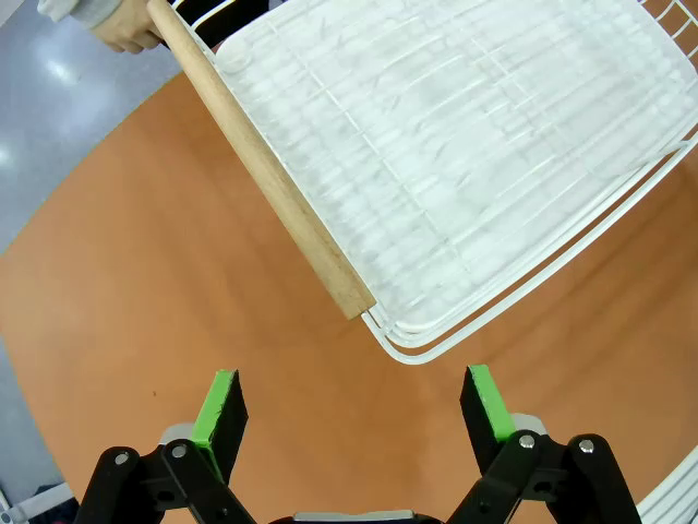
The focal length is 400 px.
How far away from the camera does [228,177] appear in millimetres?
318

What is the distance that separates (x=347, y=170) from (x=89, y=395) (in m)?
0.323

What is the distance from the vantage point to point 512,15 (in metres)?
0.301

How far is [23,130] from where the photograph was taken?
1.350 m

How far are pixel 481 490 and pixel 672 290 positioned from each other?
31.8cm

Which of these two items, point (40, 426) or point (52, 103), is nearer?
point (40, 426)

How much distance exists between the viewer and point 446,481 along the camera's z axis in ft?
0.890

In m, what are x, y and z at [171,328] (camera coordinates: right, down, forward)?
(-0.151, 0.051, 0.311)

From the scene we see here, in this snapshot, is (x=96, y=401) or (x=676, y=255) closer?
(x=676, y=255)

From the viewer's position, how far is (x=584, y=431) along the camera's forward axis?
261 mm

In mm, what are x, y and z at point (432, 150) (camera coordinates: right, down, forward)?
(66, -93, 297)

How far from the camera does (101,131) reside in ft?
4.161

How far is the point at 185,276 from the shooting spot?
314mm

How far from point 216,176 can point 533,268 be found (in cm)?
26.9

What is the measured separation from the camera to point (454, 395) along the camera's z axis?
27.9 centimetres

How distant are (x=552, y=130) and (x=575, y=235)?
0.090m

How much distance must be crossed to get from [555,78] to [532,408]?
28.1cm

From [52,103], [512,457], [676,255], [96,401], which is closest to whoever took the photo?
[512,457]

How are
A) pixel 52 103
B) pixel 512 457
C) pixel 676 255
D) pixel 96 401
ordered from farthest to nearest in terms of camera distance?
pixel 52 103 > pixel 96 401 > pixel 676 255 > pixel 512 457

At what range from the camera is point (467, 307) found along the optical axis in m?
0.276

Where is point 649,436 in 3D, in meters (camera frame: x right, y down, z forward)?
(0.263, 0.147, 0.251)

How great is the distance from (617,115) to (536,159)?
4.14 inches

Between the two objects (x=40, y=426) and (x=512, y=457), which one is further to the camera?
(x=40, y=426)
